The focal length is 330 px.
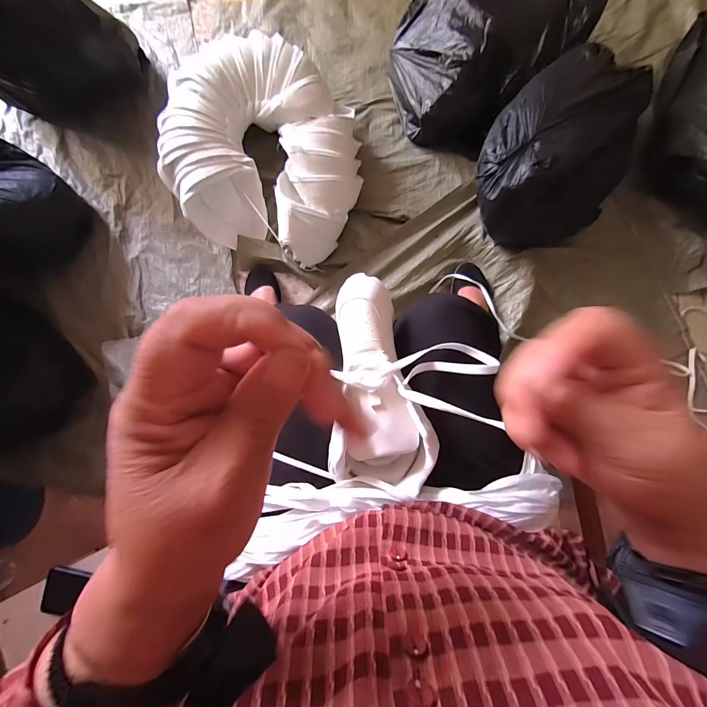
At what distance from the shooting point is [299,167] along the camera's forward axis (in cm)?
77.2

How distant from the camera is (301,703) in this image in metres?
0.157

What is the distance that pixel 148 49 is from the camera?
0.955m

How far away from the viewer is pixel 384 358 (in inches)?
12.87

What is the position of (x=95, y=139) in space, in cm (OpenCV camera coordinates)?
(-73.9, -61.4, 93.3)

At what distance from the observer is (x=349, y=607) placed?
20.0cm

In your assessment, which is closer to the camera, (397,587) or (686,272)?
(397,587)

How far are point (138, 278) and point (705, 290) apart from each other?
1506 mm

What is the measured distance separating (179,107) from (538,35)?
2.693ft

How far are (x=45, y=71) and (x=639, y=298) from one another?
5.332ft

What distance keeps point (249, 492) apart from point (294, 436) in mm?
244

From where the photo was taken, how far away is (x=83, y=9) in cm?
75.8

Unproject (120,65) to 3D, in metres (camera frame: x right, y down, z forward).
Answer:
(-0.610, -0.752, 0.852)

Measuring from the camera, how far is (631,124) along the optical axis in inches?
27.96

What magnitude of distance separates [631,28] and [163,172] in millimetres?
1325

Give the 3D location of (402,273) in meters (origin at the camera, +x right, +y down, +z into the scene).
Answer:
(0.123, -0.201, 0.823)

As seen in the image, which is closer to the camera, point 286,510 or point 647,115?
point 286,510

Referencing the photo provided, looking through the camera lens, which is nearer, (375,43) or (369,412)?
(369,412)

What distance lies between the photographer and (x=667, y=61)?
0.876m

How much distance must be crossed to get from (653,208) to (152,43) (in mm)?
1478

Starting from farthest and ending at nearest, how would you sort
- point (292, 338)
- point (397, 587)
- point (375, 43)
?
1. point (375, 43)
2. point (397, 587)
3. point (292, 338)

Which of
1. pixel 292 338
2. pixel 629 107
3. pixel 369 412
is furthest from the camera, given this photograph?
pixel 629 107

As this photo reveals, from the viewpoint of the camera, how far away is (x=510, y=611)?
0.189 meters
